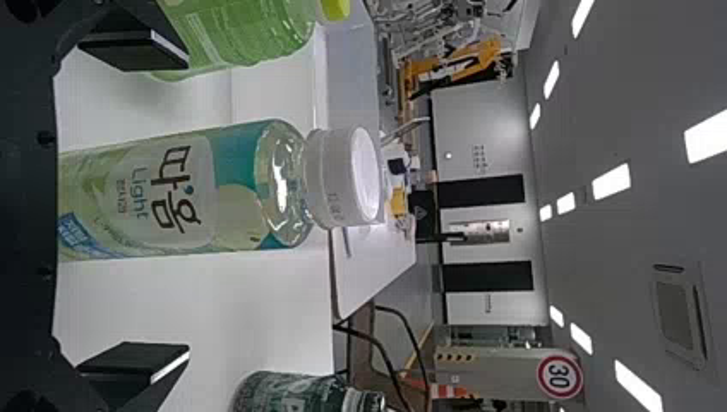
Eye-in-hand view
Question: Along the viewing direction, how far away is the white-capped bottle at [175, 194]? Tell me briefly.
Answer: The z-distance from the camera to the white-capped bottle at [175, 194] is 0.138 m.

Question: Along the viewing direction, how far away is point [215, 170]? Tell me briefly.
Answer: The z-distance from the camera to point [215, 170] is 0.135 m.

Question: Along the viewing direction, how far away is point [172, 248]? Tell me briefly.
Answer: The z-distance from the camera to point [172, 248] is 0.153 m.

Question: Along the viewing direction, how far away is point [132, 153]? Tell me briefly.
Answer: The z-distance from the camera to point [132, 153] is 0.145 m.

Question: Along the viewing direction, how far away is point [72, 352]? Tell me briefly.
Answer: The z-distance from the camera to point [72, 352] is 0.190 m.

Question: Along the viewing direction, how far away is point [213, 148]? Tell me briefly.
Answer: The z-distance from the camera to point [213, 148] is 0.138 m.

